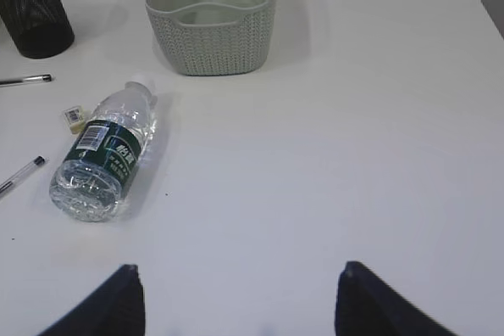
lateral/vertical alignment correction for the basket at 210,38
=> left by 2.3 centimeters; up by 3.0 centimeters
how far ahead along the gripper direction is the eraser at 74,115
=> 37.9 centimeters
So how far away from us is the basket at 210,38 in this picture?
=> 47.7 centimeters
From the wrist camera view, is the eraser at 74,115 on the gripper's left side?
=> yes
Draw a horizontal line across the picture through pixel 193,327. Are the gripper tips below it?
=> no
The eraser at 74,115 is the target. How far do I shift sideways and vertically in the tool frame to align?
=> left by 18.1 centimeters; down by 5.2 centimeters
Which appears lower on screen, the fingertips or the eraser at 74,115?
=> the fingertips
